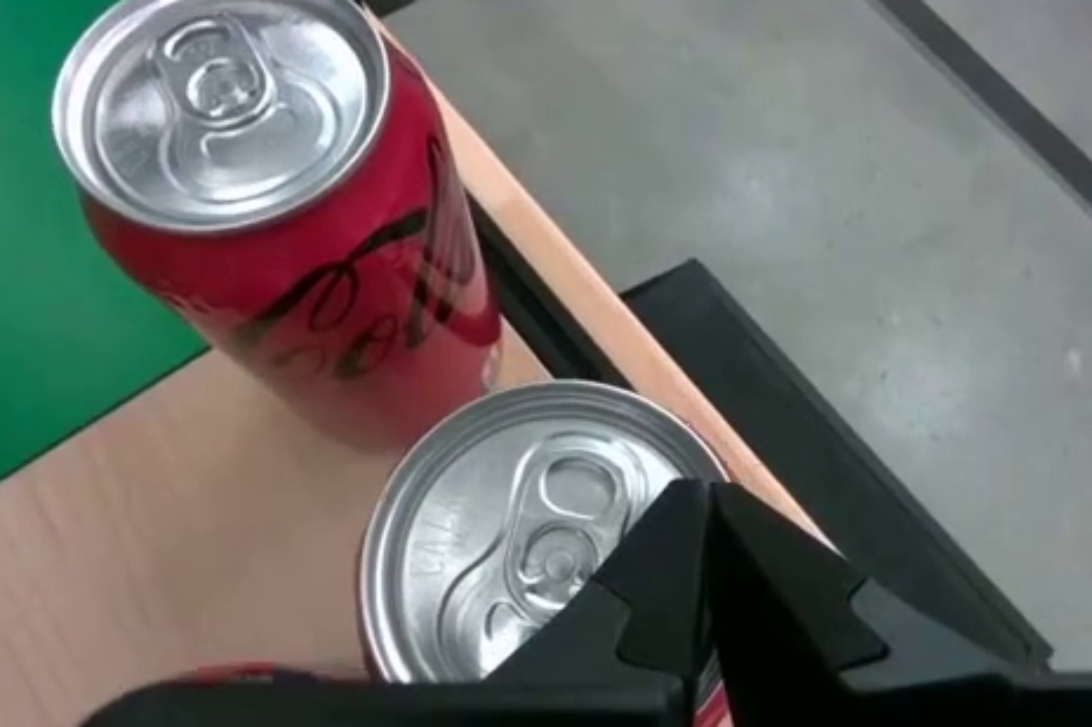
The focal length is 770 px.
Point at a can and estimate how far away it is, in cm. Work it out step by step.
Position in the image: (250, 130)
Endpoints: (179, 311), (423, 79)
Span in the image = √((423 − 179)² + (311 − 79)²) = 337 px
Physical span ≈ 5.8 cm
Depth = focal length × physical span ÷ span in the image = 770 × 5.8 ÷ 337 = 13.3 cm
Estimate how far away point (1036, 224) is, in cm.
129.1
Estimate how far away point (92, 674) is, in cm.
20.7
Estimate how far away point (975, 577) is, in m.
0.583
